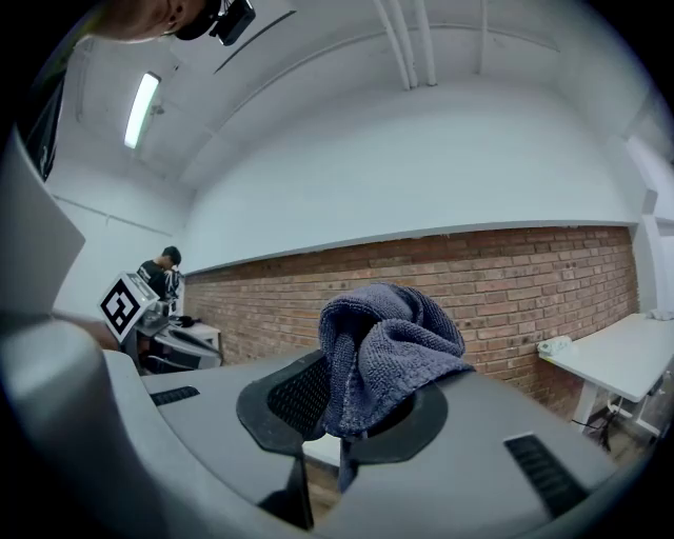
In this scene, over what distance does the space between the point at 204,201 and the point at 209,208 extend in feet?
1.377

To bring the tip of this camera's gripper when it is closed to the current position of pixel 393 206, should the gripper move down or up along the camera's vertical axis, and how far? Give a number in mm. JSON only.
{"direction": "up", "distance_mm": 365}

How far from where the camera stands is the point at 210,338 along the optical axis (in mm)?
1289

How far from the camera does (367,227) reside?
802mm

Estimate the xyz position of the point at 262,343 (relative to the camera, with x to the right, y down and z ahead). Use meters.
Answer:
(-0.648, 0.602, 1.113)

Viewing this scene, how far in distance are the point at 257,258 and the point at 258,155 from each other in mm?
1295

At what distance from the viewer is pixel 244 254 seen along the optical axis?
118.2 cm

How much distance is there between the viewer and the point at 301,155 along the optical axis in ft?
3.721

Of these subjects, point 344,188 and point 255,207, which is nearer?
point 344,188

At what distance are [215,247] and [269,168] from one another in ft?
3.344

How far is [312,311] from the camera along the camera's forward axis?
39.21 inches

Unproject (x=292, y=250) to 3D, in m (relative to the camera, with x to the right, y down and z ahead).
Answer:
(-0.330, -0.113, 0.975)

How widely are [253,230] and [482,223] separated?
152.1cm

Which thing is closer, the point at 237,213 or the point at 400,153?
the point at 400,153

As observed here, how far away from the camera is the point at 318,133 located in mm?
1112

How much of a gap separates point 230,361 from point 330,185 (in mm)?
1831

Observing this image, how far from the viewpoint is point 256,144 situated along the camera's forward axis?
5.191 ft

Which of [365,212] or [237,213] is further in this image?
[237,213]

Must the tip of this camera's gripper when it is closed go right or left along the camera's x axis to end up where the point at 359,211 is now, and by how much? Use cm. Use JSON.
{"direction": "right", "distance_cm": 8.9}

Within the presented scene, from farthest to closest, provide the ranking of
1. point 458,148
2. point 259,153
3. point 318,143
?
1. point 259,153
2. point 318,143
3. point 458,148

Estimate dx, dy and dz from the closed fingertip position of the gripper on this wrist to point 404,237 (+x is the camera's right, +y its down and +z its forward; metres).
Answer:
(0.317, -0.210, 0.677)

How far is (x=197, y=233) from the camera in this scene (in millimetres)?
1848

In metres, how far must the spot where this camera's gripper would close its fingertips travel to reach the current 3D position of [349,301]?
0.039

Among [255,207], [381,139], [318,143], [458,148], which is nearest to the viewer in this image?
[458,148]

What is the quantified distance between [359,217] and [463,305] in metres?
0.704

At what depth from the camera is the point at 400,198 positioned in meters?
0.759

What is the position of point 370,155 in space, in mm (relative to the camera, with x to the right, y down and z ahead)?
(161, -712, 879)
